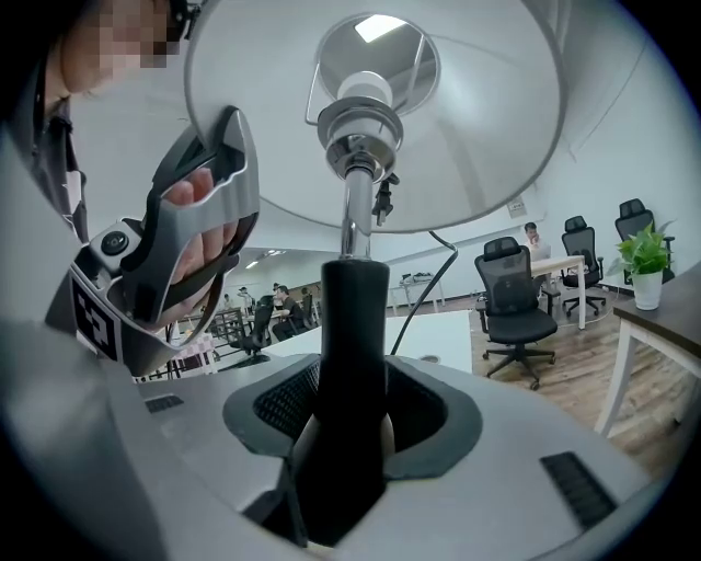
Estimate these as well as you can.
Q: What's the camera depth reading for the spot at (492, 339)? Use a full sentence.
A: The spot at (492, 339) is at a depth of 0.9 metres.
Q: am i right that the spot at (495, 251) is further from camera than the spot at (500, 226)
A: no
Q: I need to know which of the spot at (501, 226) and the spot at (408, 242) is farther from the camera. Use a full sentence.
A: Of the spot at (501, 226) and the spot at (408, 242), the one farther from the camera is the spot at (408, 242).
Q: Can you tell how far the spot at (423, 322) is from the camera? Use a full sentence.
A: The estimated depth of the spot at (423, 322) from the camera is 0.8 metres.
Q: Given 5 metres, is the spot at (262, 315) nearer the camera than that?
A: yes
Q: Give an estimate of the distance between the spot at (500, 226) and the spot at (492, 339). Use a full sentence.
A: distance from the spot at (500, 226) to the spot at (492, 339) is roughly 3.8 metres
